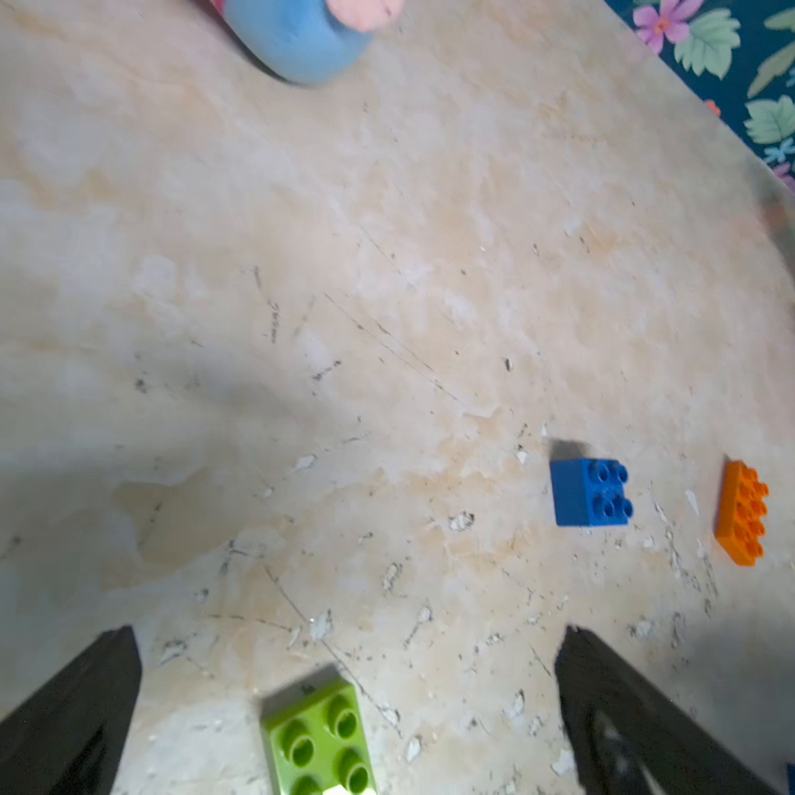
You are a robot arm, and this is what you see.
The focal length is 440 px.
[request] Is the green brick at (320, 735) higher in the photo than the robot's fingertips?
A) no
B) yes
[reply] A
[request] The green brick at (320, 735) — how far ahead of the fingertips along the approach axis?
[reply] 21 mm
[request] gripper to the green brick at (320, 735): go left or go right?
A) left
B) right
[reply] A
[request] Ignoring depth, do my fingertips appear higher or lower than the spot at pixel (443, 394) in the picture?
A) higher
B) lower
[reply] B
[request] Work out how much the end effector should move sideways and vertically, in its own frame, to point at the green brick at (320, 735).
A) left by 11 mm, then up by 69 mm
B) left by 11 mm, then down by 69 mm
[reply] B
